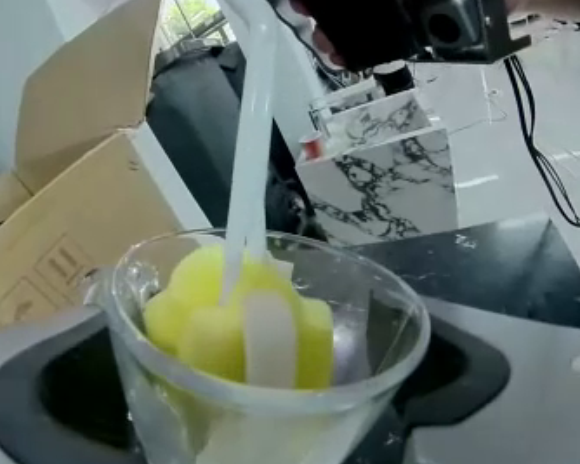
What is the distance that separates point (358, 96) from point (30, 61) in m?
1.569

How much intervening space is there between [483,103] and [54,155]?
3.312 meters

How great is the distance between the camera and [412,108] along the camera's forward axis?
37.74 inches

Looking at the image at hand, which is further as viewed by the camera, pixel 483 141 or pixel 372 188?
pixel 483 141

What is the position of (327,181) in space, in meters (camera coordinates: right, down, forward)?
(0.120, -0.156, 0.817)

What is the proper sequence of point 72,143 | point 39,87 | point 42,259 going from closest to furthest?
point 42,259 → point 72,143 → point 39,87

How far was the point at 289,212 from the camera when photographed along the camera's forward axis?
1296mm

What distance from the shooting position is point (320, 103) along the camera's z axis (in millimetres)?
1182

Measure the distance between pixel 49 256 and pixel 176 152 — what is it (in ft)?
2.253

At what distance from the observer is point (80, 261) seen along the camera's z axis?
0.749 feet

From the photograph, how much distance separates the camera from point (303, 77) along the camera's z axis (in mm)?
1068

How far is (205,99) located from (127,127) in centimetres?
63.3

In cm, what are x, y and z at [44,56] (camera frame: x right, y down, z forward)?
(-60.1, -40.3, 37.7)

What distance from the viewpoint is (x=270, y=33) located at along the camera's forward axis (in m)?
0.064

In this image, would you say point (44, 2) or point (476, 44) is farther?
point (44, 2)

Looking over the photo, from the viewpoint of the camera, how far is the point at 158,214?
1.086ft

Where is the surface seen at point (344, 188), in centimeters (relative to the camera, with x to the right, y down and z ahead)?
(17.3, -13.3, 81.6)

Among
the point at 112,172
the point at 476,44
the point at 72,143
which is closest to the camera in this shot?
the point at 476,44

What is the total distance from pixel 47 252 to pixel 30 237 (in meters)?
0.024

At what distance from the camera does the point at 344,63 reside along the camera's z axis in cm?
12.9

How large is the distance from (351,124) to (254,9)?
1122 millimetres

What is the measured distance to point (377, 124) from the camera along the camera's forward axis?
1041 millimetres

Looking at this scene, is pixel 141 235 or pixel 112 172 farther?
pixel 141 235
